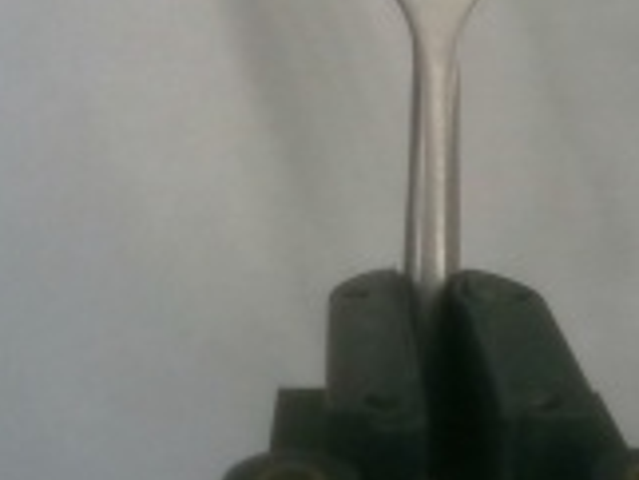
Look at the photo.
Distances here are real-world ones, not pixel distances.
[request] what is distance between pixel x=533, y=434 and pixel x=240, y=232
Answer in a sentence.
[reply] It's about 3.8 inches.
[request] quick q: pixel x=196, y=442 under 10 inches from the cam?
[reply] Yes
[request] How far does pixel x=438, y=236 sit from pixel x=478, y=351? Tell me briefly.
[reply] About 0.5 inches, straight-line.
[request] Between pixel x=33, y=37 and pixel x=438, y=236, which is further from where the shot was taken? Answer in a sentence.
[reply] The more distant is pixel x=33, y=37.
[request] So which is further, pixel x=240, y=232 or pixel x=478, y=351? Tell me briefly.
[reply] Farther: pixel x=240, y=232
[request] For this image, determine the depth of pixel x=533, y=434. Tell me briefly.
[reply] 2.8 inches, roughly.
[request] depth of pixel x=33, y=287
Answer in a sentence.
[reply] It's roughly 6.3 inches from the lens.
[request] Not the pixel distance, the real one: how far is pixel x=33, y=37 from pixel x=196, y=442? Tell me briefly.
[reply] 3.2 inches
